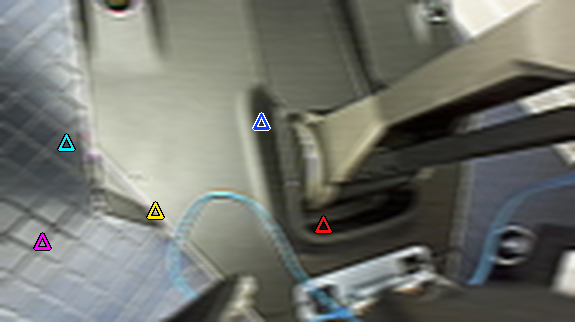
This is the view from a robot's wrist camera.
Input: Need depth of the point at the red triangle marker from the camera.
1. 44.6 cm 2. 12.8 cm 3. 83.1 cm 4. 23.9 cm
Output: 1
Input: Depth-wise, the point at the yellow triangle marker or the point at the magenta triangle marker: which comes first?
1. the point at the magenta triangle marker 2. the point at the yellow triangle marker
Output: 2
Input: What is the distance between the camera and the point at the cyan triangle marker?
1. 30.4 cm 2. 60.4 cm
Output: 2
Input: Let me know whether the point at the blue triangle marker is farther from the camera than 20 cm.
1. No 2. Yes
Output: 2
